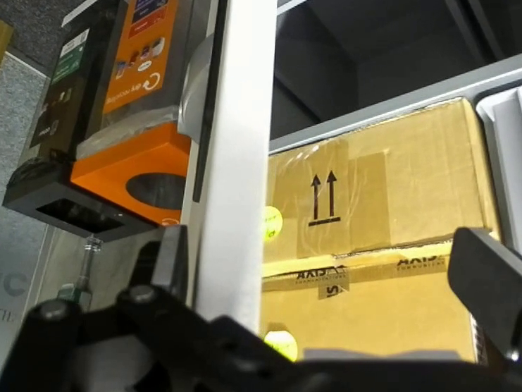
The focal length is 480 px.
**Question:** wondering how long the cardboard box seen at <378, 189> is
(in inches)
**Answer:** In real life, the cardboard box seen at <378, 189> is about 11.8 inches long.

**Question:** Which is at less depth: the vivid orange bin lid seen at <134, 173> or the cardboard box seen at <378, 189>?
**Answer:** For the vivid orange bin lid seen at <134, 173> versus the cardboard box seen at <378, 189>, closer to the camera is the cardboard box.

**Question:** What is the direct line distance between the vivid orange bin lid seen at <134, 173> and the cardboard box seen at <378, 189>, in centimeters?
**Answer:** A string stretched from the vivid orange bin lid seen at <134, 173> to the cardboard box seen at <378, 189> would measure 54.9 centimeters.

